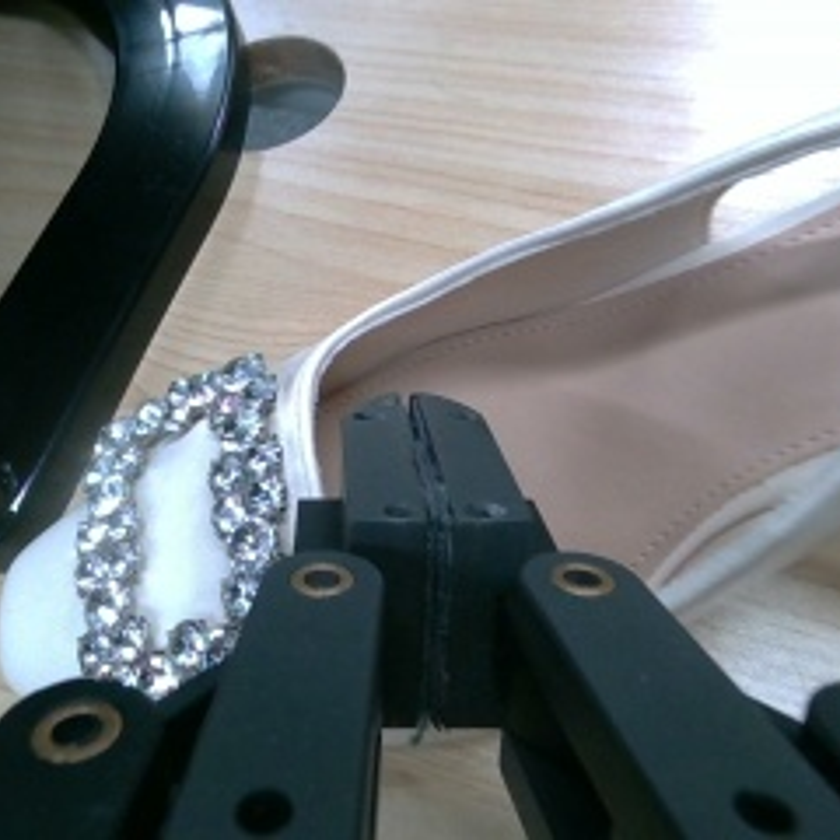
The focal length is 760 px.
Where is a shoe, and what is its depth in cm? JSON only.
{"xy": [715, 386], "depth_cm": 14.2}
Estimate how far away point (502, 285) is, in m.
0.150
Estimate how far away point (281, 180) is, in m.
0.208
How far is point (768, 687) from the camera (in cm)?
12.8
